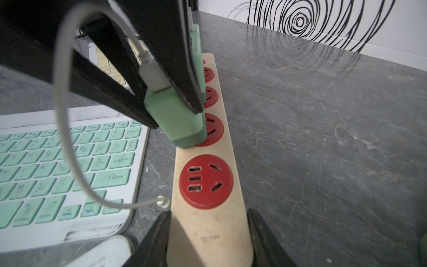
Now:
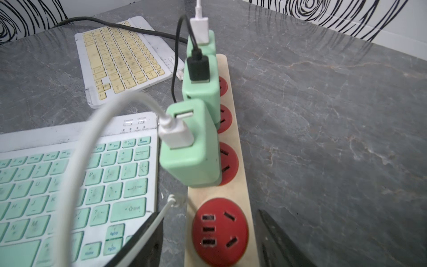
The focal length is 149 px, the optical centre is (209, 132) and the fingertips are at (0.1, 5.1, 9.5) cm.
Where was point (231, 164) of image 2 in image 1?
[217, 128]
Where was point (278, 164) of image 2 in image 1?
[262, 146]
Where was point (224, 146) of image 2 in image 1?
[210, 115]
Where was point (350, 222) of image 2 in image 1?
[333, 198]
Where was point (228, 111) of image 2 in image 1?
[215, 91]
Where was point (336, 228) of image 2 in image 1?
[318, 203]
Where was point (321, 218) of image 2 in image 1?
[303, 194]
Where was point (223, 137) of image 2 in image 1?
[209, 110]
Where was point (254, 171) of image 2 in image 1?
[239, 151]
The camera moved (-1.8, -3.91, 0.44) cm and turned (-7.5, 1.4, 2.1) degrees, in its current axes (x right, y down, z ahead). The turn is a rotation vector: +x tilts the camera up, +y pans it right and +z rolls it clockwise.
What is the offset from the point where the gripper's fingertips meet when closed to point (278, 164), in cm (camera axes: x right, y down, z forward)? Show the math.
Match in image 1: (262, 146)
Lens distortion: small
Without the rotation = (262, 146) rotated by (7.5, -1.4, -2.1) degrees = (258, 125)
Shift in y = 125 - 164 = -39 px
Pixels from centre = 125 - 132 = -7 px
Depth = (focal length * move down - pixels from centre * move ahead) / shift = (149 * (-3.91) - (-7) * 0.44) / (-39) = (-582.59 - (-3.08)) / (-39) = -579.51 / (-39) = 14.9 cm
Right of the camera ≈ 6.9 cm
Down from the camera ≈ 3.0 cm
Offset = (right, down, depth) - fingertips = (6.9, 3.0, 14.9) - (0.1, 5.1, 9.5) = (6.8, -2.1, 5.4) cm
Would closing now pinch that exact spot? no
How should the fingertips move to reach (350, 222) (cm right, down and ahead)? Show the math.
Match in image 1: (333, 198)
Lens distortion: small
Without the rotation = (333, 198) rotated by (7.5, -1.4, -2.1) degrees = (323, 171)
Shift in y = 171 - 222 = -51 px
Pixels from centre = 171 - 132 = 39 px
Depth = (focal length * move down - pixels from centre * move ahead) / shift = (149 * (-3.91) - 39 * 0.44) / (-51) = (-582.59 - 17.16) / (-51) = -599.75 / (-51) = 11.8 cm
Right of the camera ≈ 11.2 cm
Down from the camera ≈ 6.6 cm
Offset = (right, down, depth) - fingertips = (11.2, 6.6, 11.8) - (0.1, 5.1, 9.5) = (11.1, 1.5, 2.3) cm
Would closing now pinch that exact spot? no
